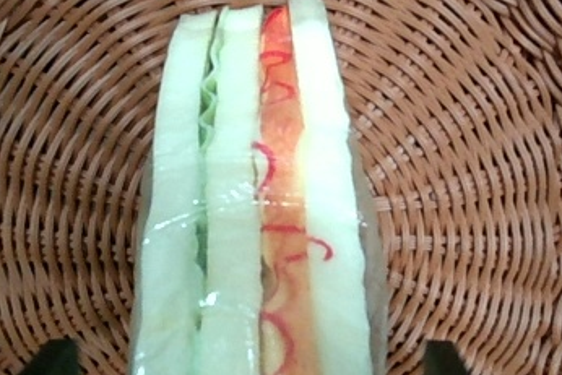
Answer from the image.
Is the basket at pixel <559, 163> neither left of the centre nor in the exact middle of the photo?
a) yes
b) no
a

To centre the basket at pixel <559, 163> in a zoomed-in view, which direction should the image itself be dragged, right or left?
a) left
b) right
a

